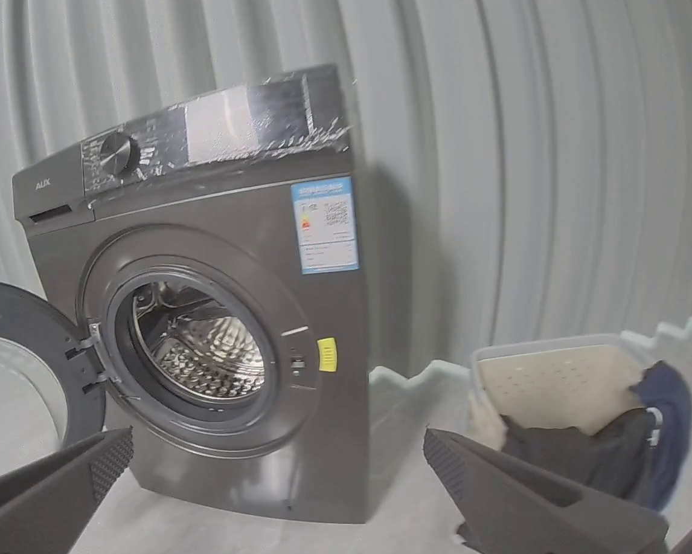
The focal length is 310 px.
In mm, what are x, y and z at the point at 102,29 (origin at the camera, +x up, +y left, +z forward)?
(872, 777, 686)

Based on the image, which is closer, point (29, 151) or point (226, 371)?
point (226, 371)

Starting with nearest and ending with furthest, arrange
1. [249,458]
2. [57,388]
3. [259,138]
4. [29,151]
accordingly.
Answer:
[259,138]
[57,388]
[249,458]
[29,151]

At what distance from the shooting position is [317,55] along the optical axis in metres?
0.722

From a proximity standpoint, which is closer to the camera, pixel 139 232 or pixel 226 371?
pixel 139 232

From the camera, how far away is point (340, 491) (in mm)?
541

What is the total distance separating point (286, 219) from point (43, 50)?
1277mm

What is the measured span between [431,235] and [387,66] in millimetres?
490

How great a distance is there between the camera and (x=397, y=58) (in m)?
0.736

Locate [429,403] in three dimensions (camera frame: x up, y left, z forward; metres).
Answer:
(-0.397, -0.273, 0.972)

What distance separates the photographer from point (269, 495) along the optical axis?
55.9 cm

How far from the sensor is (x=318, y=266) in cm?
38.6

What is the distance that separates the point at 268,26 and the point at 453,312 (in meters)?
1.042

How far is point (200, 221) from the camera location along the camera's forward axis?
1.204 feet

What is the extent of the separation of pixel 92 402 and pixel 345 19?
1.133m

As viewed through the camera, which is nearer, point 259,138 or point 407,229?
point 259,138

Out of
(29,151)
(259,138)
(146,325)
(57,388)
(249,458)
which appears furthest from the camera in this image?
(29,151)

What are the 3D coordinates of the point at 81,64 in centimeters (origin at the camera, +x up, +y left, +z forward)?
(73.7, 84.1, 68.2)

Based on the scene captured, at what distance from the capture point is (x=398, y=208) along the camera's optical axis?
35.08 inches

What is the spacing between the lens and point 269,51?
75.0cm

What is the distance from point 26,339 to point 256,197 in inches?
17.47

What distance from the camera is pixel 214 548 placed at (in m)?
0.522

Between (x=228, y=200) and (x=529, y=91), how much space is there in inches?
35.60
